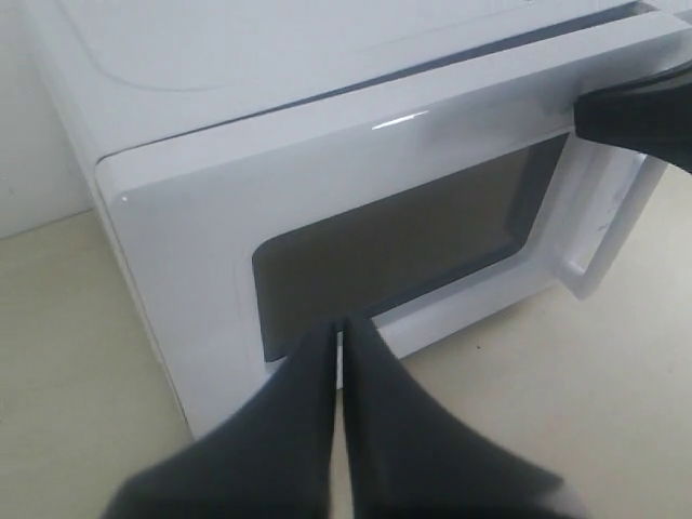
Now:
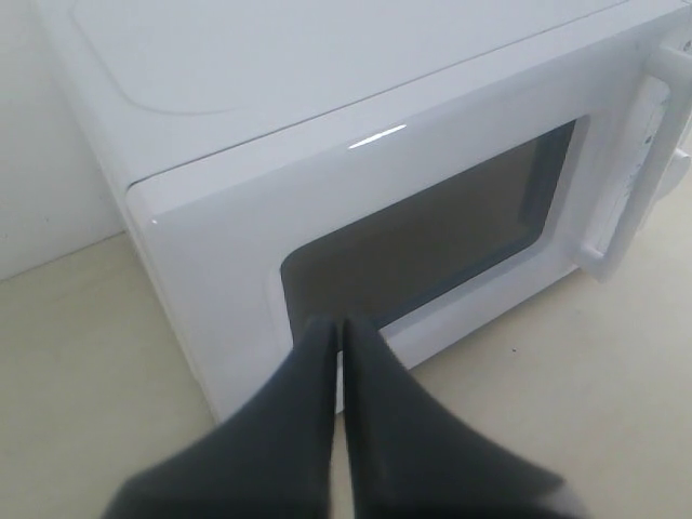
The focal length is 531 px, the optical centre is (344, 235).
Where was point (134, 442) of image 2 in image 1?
[91, 426]
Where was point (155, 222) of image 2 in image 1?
[125, 199]
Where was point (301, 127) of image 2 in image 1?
[286, 112]
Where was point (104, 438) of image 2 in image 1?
[60, 419]
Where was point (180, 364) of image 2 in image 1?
[146, 349]
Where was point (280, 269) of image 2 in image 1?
[252, 258]
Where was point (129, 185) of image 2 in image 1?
[98, 159]
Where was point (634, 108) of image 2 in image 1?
hidden
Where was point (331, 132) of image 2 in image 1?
[317, 121]
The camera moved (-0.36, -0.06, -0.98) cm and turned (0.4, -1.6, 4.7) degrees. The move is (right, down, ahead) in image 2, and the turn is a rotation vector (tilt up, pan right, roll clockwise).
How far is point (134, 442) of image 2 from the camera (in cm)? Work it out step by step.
Same point in image 1: (91, 426)
Lens distortion: small
With the camera's turn undone = (91, 426) rotated by (-0.4, 1.6, -4.7) degrees = (125, 447)
Shift in x = 125 − 134 = -9 px, too small to triangulate
Estimated depth ≈ 42.4 cm
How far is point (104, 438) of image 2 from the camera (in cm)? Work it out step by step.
Same point in image 1: (60, 419)
Lens distortion: small
With the camera's turn undone = (60, 419) rotated by (-0.4, 1.6, -4.7) degrees = (94, 442)
Shift in x = 94 − 104 = -10 px
Pixels from centre = 94 − 344 = -250 px
Depth = (focal length × move right − pixels from centre × move ahead) / shift = (531 × (-0.36) − (-250) × (-0.98)) / (-10) = (-191.16 − 245) / (-10) = -436.16 / (-10) = 43.6 cm
